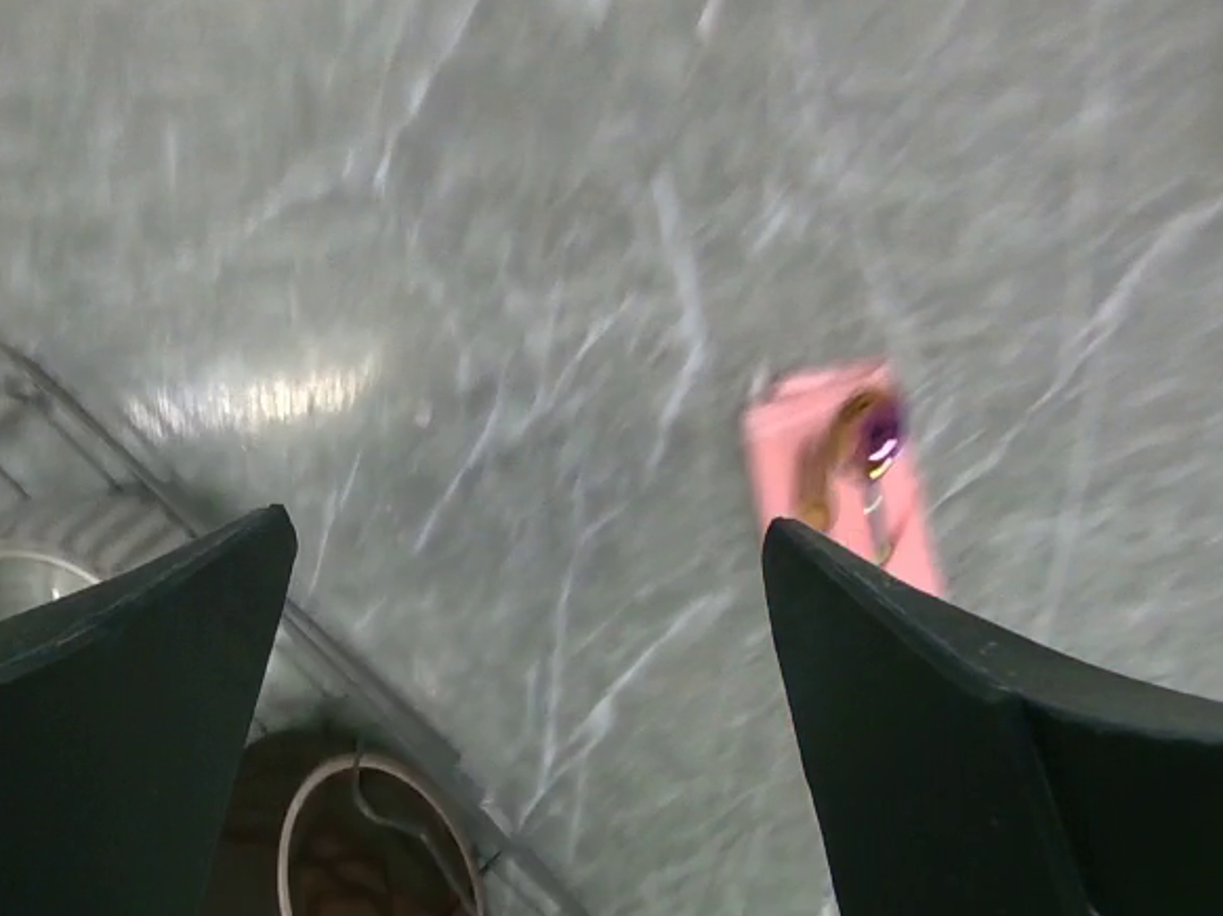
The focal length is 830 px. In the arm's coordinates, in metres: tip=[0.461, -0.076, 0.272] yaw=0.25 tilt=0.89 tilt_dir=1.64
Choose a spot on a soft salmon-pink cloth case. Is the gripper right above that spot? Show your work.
Soft salmon-pink cloth case: pixel (801, 406)
Where the gripper would land: (434, 463)
Offset right in the image ≈ 0.187 m
Offset up in the image ≈ 0.032 m
Image right, in the arm's axes = (cos(yaw), sin(yaw)) = (cos(0.25), sin(0.25)) = (0.969, 0.247)
Image up, in the arm's axes = (-sin(yaw), cos(yaw)) = (-0.247, 0.969)
Move = offset right × image right + offset up × image up = 0.187 × (0.969, 0.247) + 0.032 × (-0.247, 0.969) = (0.173, 0.077) m
Goal = tip + move = (0.461, -0.076) + (0.173, 0.077) = (0.634, 0.001) m
Length of the move = √(0.173² + 0.077²) = 0.189 m
Lined up (within 0.02 m)? 0.189 ≥ 0.02, so no
